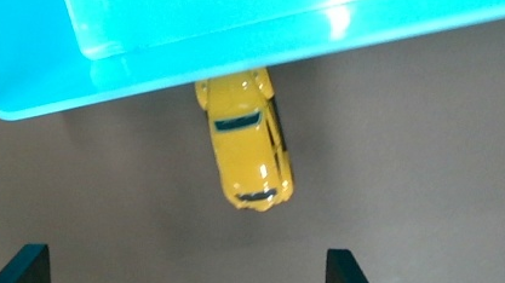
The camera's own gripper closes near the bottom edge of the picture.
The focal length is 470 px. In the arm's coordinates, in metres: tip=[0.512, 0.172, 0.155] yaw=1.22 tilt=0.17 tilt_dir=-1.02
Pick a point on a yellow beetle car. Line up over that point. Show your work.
Yellow beetle car: pixel (245, 142)
Going straight down, the gripper lands at: (223, 151)
Offset right in the picture ≈ 0.014 m
Offset up in the picture ≈ 0.006 m
Picture right, in the arm's axes = (cos(yaw), sin(yaw)) = (cos(1.22), sin(1.22)) = (0.344, 0.939)
Picture up, in the arm's axes = (-sin(yaw), cos(yaw)) = (-0.939, 0.344)
Move = offset right * picture right + offset up * picture up = 0.014 * (0.344, 0.939) + 0.006 * (-0.939, 0.344) = (-0.001, 0.015) m
Target = tip + move = (0.512, 0.172) + (-0.001, 0.015) = (0.511, 0.187) m
Length of the move = sqrt((-0.001)^2 + 0.015^2) = 0.015 m
Lined up before moving (within 0.02 m)? 0.015 < 0.02, so yes
